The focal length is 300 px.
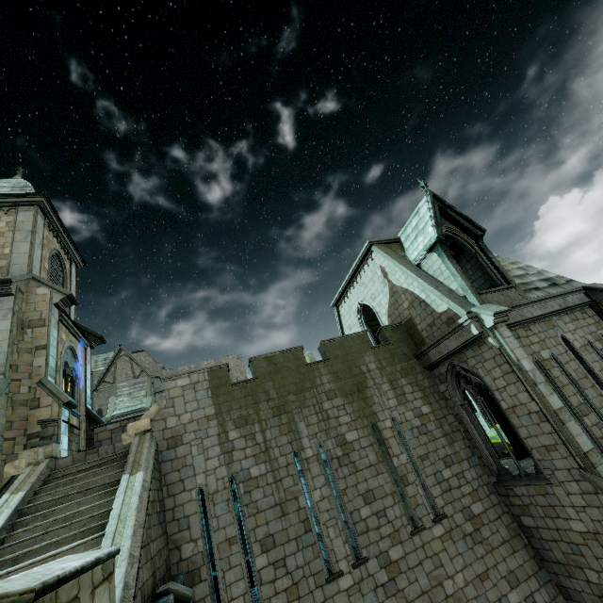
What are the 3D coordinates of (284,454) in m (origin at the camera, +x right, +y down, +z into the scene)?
(-0.61, 5.34, 10.52)

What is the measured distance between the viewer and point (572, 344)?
463 inches

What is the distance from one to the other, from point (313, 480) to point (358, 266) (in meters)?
11.0

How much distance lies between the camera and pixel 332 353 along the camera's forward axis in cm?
1303

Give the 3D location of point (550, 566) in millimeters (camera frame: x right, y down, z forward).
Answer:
(8253, 8783, 9984)

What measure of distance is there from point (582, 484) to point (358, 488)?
650cm

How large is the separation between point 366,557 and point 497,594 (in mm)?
4353

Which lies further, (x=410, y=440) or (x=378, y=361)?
(x=378, y=361)

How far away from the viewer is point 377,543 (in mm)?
9727

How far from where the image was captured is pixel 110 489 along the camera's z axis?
7.57 m

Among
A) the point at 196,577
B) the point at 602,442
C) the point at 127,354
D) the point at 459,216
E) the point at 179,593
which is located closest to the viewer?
the point at 179,593

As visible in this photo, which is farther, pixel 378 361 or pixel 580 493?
pixel 378 361

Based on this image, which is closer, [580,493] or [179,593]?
[179,593]

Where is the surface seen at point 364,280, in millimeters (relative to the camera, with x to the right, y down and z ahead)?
(3585, -1213, 17250)

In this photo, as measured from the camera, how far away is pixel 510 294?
40.0 feet

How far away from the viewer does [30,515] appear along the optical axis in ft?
22.9

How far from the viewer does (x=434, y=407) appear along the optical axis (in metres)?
12.8

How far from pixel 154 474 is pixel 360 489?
668cm

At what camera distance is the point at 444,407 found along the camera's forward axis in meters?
12.8

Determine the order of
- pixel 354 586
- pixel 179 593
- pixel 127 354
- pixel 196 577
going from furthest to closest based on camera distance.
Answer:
pixel 127 354 → pixel 354 586 → pixel 196 577 → pixel 179 593

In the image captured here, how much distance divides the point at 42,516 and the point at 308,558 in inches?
281

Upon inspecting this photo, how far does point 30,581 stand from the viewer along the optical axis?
2.32 metres

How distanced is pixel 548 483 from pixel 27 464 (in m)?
15.9
